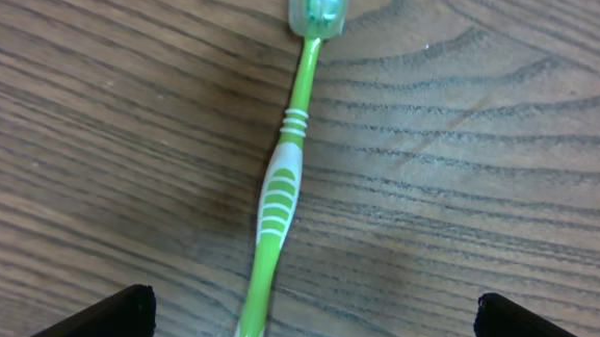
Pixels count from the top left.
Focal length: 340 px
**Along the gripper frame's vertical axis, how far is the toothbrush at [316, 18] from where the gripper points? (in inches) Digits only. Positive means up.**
+2.9

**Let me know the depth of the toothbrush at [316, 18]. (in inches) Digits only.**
4.4

